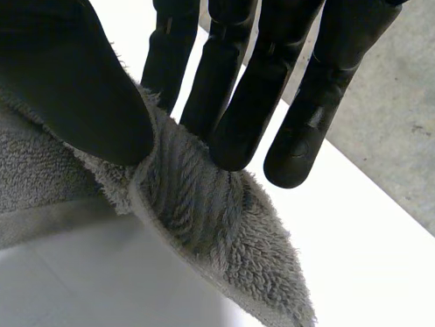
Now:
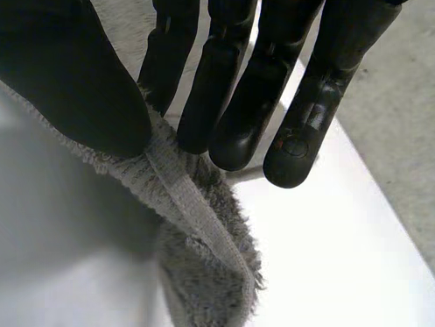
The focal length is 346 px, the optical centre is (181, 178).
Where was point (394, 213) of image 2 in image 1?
[379, 188]
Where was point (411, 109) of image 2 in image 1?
[363, 84]
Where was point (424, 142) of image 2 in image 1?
[385, 112]
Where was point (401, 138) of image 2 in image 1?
[362, 114]
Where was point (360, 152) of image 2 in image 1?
[329, 138]
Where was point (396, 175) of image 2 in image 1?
[370, 151]
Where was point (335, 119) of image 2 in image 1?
hidden
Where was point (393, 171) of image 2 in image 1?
[365, 147]
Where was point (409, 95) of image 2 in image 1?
[357, 72]
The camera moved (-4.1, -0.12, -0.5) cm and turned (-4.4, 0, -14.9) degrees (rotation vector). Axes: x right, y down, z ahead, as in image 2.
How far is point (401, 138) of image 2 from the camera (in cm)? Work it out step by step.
Match in image 1: (362, 114)
Lens distortion: small
Without the rotation = (362, 114) rotated by (4.4, 0, 14.9) degrees = (378, 136)
Parallax in x = 378 - 401 = -23 px
Pixels from centre = 378 - 181 = 197 px
Depth = (focal length × move right - pixels from centre × move ahead) / parallax = (346 × (-4.1) - 197 × (-0.5)) / (-23) = (-1418.6 - (-98.5)) / (-23) = -1320.1 / (-23) = 57.4 cm
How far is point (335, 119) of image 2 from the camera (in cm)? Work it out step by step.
Match in image 1: hidden, so can't triangulate
Depth by eye ≈ 60.6 cm
